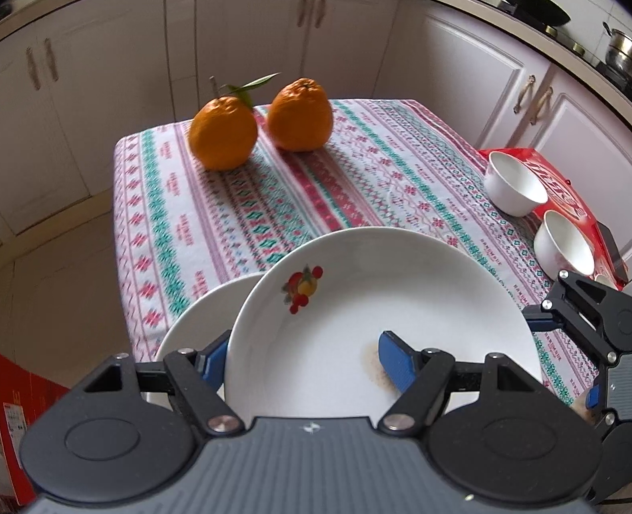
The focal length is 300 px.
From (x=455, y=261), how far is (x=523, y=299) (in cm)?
20.3

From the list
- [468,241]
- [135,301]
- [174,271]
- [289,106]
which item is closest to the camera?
[135,301]

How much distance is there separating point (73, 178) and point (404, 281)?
3.512 ft

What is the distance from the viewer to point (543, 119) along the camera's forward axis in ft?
2.017

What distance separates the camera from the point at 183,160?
0.323m

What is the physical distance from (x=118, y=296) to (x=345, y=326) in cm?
89.2

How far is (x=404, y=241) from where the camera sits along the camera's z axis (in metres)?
0.174

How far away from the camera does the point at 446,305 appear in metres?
0.173

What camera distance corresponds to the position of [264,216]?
0.952ft

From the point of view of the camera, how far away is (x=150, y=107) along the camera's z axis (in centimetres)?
74.1

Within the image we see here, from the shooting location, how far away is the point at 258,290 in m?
0.139

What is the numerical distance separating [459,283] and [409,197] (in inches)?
7.86

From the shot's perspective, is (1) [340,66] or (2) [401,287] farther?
(1) [340,66]

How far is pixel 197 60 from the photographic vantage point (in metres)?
0.707

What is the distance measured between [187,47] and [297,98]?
26.44 inches

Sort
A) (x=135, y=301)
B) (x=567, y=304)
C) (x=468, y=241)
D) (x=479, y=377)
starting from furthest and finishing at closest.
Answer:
(x=468, y=241) > (x=135, y=301) > (x=567, y=304) > (x=479, y=377)

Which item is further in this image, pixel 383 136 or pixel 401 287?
pixel 383 136

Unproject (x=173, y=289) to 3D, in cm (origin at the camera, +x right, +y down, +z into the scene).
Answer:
(-11.9, 2.7, 22.9)

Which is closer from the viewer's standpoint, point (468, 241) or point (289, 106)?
point (289, 106)

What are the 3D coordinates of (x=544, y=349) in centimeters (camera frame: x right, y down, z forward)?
(26.0, 10.2, 25.3)

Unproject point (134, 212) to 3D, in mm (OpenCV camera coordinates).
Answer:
(-188, -47, 266)

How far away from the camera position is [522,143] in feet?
2.345

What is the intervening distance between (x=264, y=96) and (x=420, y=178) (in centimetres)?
80.6
